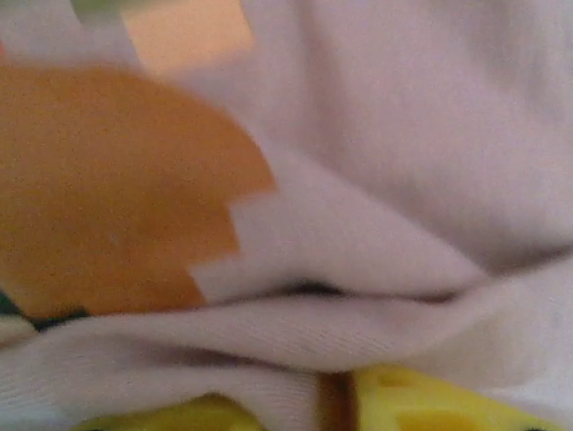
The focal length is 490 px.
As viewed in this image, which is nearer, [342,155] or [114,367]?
[114,367]

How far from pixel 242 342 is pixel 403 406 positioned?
2.5 centimetres

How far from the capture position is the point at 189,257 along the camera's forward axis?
8.1cm

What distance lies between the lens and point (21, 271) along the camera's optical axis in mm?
81

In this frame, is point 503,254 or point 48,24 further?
point 503,254

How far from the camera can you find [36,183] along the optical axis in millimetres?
77

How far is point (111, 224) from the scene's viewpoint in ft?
0.26

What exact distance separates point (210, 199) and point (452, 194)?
53 millimetres

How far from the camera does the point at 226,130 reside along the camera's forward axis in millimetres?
81

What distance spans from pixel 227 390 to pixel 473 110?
0.07m

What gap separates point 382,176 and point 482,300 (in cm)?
3.1

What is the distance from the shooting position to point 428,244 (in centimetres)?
8.6

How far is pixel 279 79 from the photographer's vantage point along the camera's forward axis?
95 millimetres

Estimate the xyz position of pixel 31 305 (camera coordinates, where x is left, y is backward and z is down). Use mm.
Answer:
(42, -82, 15)

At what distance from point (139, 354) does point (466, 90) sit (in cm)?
8.1

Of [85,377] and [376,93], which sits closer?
[85,377]

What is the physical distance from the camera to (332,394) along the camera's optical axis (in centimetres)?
8.0

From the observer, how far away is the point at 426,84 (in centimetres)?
10.0

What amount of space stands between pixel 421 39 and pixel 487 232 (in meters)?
0.04

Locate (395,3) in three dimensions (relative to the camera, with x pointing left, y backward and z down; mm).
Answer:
(-22, -96, -43)

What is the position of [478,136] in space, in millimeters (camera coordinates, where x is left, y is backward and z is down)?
(-42, -103, -17)
